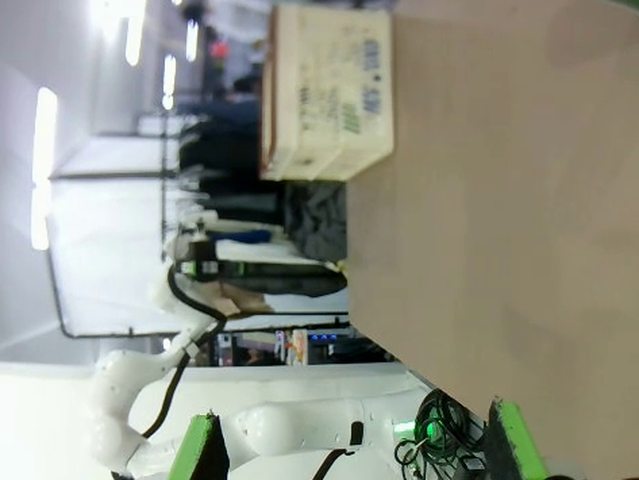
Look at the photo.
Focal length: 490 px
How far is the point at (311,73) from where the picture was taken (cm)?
The point at (311,73) sits about 77.0 centimeters away.

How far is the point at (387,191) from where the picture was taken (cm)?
The point at (387,191) sits about 86.1 centimeters away.

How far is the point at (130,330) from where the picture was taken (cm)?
The point at (130,330) sits about 238.8 centimeters away.

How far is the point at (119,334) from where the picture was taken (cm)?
The point at (119,334) sits about 236.0 centimeters away.

